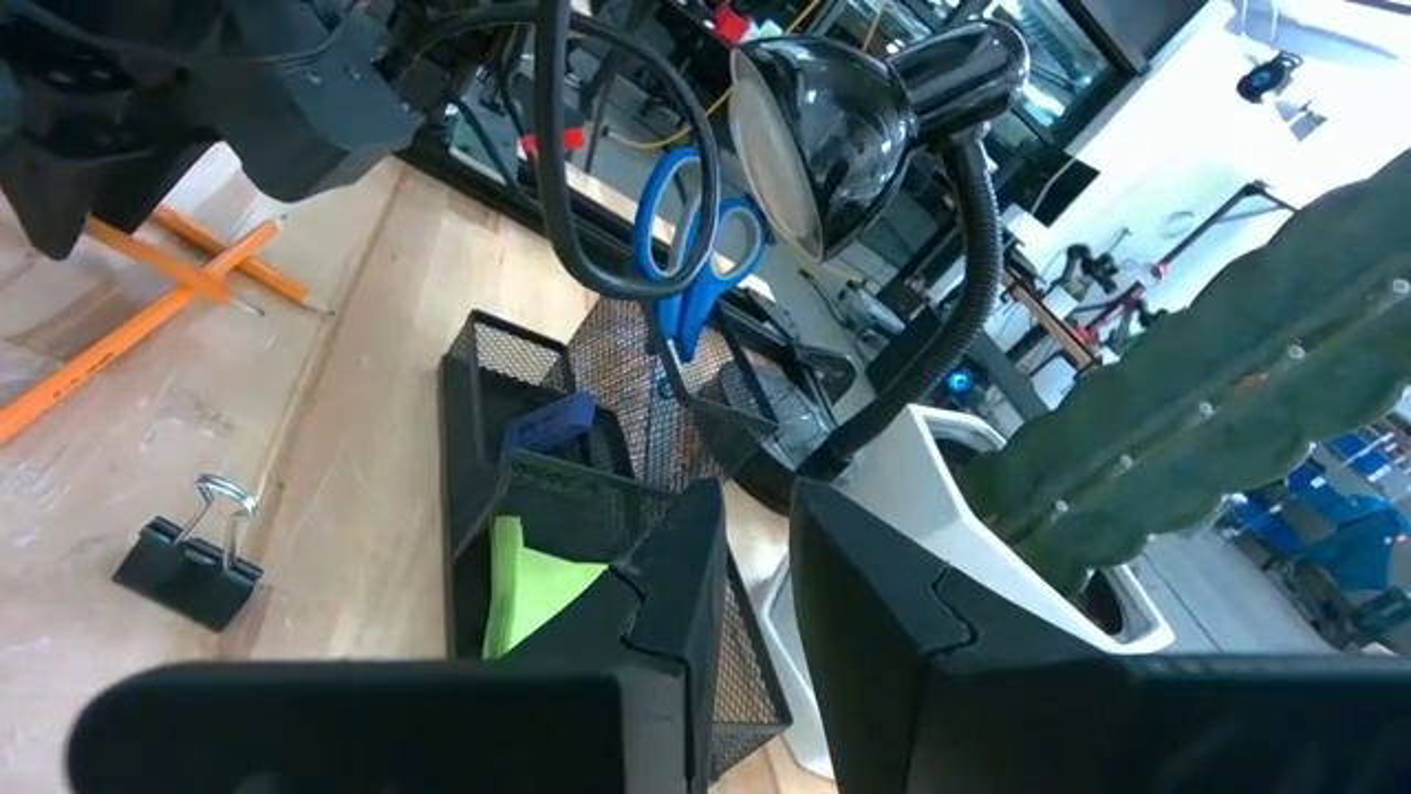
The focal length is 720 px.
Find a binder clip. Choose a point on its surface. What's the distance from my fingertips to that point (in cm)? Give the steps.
Where the fingertips would meet: at (769, 513), depth ≈ 10.9 cm
Binder clip: at (179, 570), depth ≈ 20.1 cm
Forward = object depth - fingertip depth = 20.1 - 10.9 = 9.2 cm
Right of the fingertips ≈ -15.9 cm
Down from the fingertips ≈ 3.2 cm
Total distance = √(forward² + right² + down²) = √(9.2² + (-15.9)² + 3.2²) = 18.6 cm
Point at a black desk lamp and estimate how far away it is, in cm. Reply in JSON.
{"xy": [834, 111], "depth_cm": 37.5}
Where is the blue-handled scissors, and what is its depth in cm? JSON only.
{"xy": [684, 329], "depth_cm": 34.8}
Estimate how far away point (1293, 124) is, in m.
4.047
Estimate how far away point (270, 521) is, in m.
0.242
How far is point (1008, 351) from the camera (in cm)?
367.3
